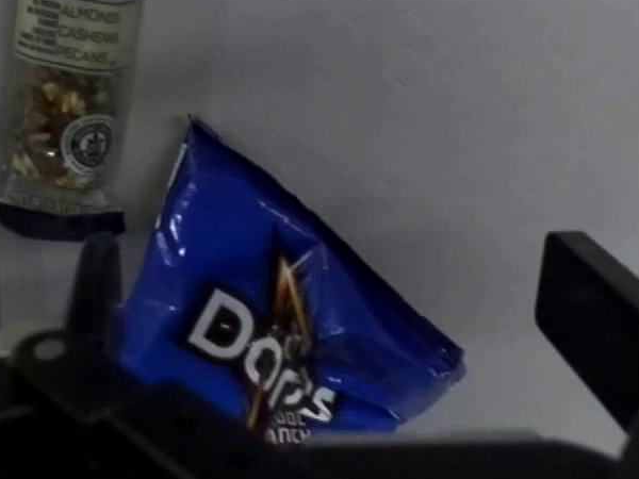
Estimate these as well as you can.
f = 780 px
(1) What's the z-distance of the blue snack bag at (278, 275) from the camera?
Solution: 23.6 centimeters
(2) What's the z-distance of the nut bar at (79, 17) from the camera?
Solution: 21.3 centimeters
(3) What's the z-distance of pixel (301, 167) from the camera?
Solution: 26.2 centimeters
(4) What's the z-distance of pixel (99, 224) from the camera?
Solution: 25.7 centimeters
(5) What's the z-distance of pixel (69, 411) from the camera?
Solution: 9.6 centimeters
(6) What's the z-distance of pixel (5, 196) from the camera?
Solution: 24.9 centimeters
